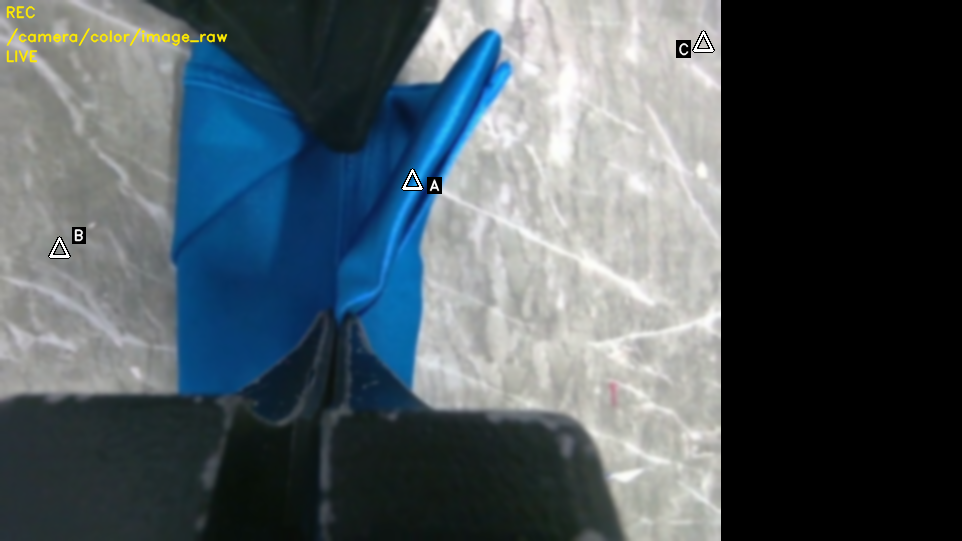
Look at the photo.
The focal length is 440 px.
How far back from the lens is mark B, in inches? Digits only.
6.1
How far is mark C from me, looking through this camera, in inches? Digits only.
9.5
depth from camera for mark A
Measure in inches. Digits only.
5.6
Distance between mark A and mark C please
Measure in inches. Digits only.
8.7
